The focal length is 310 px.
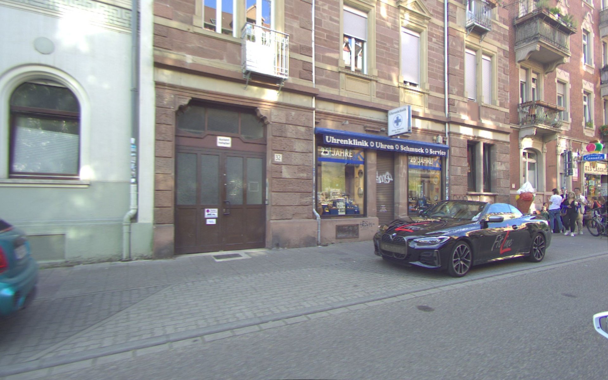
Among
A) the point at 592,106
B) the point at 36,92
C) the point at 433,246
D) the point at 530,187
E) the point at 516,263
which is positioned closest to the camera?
the point at 433,246

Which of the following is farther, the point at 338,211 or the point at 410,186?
the point at 410,186

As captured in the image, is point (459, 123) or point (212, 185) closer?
point (212, 185)

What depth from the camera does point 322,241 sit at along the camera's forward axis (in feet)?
29.1

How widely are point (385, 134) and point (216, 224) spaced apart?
5.94 m

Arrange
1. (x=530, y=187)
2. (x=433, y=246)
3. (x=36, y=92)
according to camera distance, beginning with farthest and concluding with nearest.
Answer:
(x=530, y=187), (x=36, y=92), (x=433, y=246)

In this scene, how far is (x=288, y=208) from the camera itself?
8.31 m

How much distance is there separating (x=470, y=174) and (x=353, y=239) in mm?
6719

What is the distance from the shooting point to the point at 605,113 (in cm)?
1970

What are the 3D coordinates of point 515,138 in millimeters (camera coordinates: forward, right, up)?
(14203, 9506, 2359)

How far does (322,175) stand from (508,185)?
31.1ft

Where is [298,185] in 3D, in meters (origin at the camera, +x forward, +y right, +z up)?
(8.46, -0.21, 0.17)

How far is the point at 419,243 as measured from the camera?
572cm

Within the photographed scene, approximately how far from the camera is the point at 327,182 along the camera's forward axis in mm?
9910

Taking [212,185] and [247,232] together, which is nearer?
[212,185]

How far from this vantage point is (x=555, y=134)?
16111 mm

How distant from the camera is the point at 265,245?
8.13 metres

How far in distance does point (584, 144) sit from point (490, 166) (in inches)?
324

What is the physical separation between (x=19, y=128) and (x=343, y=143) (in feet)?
24.4

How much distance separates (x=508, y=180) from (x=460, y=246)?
1038cm

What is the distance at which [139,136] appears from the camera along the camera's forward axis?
660 cm

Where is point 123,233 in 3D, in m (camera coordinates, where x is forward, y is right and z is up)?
(6.40, -3.75, -0.81)

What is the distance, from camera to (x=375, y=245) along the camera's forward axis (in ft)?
20.5
